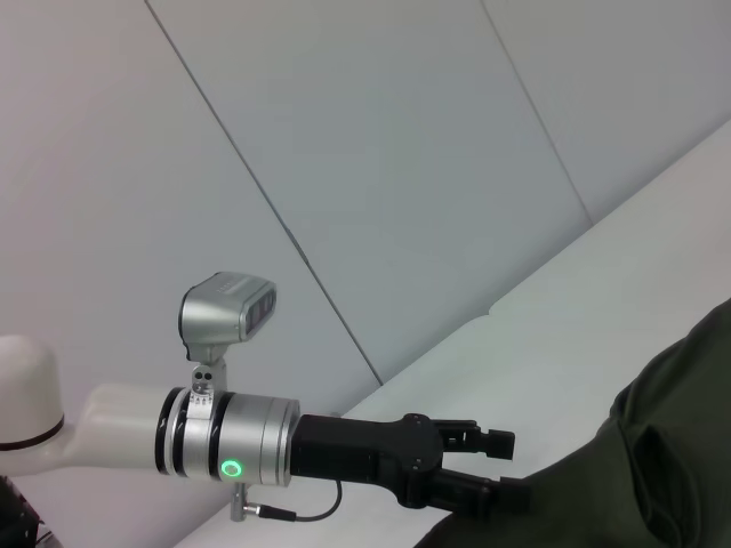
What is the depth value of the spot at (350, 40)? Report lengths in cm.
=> Approximately 84.5 centimetres.
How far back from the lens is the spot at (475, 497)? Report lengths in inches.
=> The camera is 17.8 inches from the spot at (475, 497).
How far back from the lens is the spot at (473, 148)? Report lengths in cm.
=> Maybe 91.3 centimetres.
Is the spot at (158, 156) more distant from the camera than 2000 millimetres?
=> no
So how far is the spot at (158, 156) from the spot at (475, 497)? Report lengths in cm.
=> ~52.3 centimetres
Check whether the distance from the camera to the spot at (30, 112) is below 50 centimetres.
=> no
